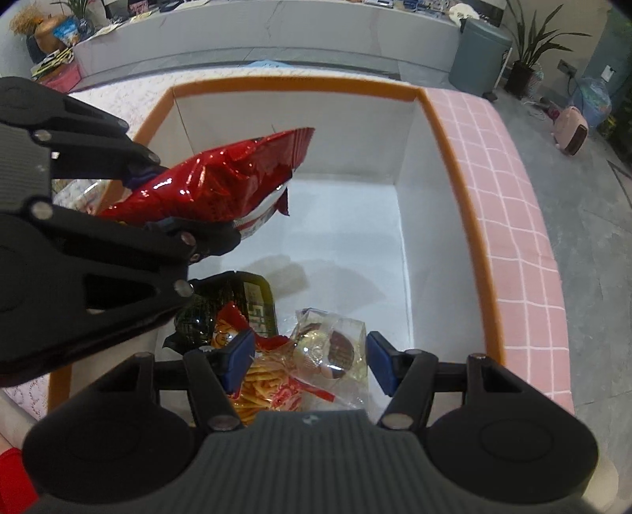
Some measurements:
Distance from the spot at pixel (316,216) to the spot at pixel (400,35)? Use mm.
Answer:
1468 mm
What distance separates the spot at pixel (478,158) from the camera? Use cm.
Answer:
33.1 cm
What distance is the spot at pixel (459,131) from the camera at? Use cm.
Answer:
35.4 cm
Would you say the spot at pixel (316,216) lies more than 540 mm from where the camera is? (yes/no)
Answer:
no
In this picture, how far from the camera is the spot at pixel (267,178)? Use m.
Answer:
0.147 m
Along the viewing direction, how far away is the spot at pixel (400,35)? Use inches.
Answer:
43.6 in
